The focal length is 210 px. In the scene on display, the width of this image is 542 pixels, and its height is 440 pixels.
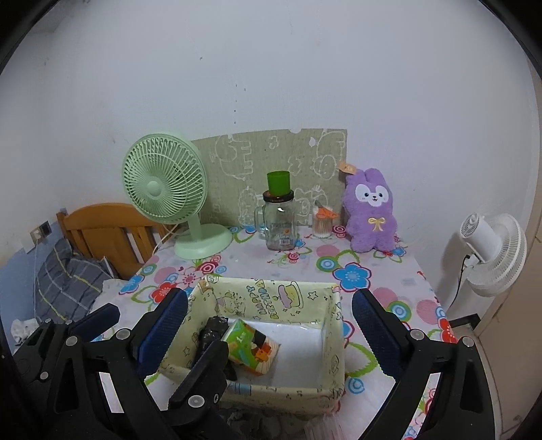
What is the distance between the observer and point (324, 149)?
0.52 meters

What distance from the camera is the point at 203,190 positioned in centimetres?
41.7

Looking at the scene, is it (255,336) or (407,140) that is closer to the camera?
(255,336)

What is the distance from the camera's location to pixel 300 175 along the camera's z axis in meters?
0.56

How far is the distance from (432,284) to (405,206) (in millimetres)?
421

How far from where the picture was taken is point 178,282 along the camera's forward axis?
43.6cm

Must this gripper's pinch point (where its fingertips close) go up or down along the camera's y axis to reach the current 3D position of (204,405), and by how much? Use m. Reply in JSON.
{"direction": "down", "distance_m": 0.034}

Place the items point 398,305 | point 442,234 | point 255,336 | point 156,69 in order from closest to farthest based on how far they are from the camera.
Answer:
1. point 255,336
2. point 398,305
3. point 156,69
4. point 442,234

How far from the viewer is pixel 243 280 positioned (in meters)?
0.28

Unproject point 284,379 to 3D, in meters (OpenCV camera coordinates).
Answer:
(0.020, 0.196, 0.227)

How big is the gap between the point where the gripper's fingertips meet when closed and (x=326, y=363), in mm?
152

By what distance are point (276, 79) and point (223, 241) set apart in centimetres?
46.5

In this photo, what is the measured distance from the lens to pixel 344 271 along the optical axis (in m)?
0.42

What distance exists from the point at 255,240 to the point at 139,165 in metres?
0.35

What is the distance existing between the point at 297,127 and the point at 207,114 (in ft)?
0.84

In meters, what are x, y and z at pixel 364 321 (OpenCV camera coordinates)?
(0.049, 0.046, 0.093)

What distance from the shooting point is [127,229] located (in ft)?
2.40

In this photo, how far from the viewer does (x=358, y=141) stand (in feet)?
1.61

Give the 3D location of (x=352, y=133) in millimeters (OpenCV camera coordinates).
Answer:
(223, -265, 482)

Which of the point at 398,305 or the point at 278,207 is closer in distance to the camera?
the point at 398,305

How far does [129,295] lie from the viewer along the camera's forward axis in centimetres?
39.2

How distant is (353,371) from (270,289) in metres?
0.17

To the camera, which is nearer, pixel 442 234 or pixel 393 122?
pixel 393 122

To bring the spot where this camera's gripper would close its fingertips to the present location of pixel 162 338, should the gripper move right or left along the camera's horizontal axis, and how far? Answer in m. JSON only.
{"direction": "left", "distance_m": 0.048}

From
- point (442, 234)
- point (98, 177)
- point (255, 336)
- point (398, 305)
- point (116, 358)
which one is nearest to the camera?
point (116, 358)

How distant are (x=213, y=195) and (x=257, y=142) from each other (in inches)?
8.49

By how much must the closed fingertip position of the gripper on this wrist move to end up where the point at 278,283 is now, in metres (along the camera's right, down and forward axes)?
(0.012, 0.032, 0.144)
